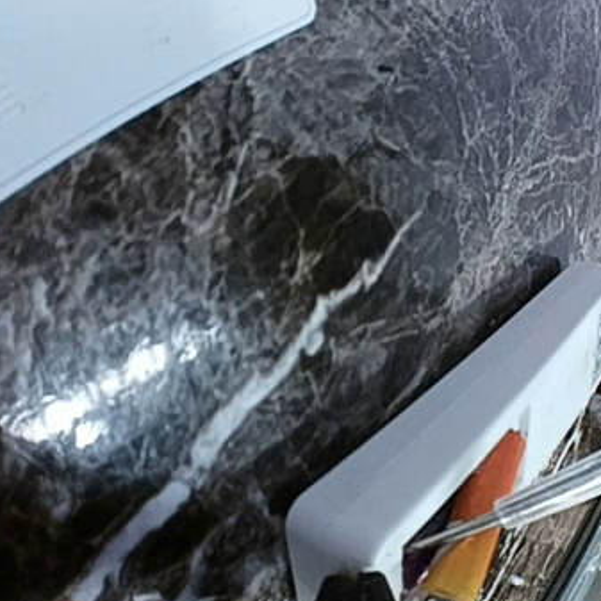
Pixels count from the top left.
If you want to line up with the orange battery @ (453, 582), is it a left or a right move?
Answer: right
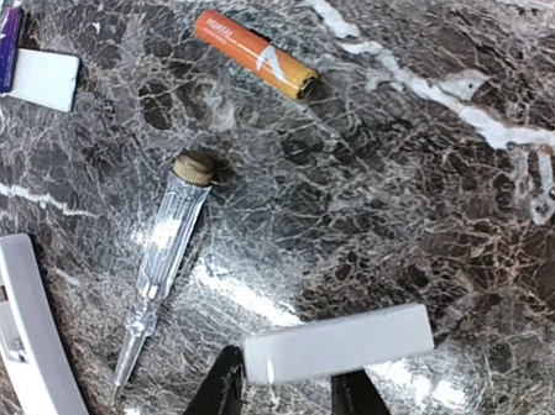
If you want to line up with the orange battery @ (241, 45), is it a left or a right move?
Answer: left
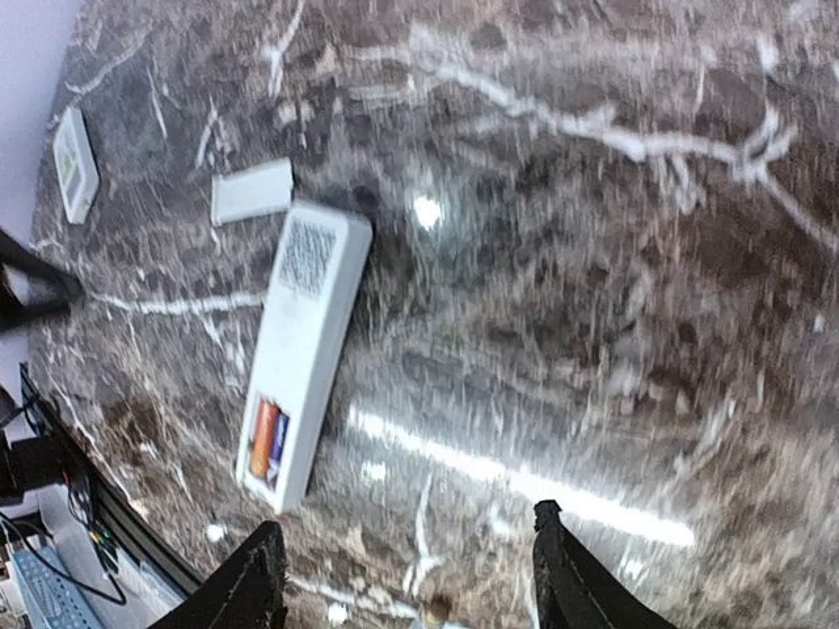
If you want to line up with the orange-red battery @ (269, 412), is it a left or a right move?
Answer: left
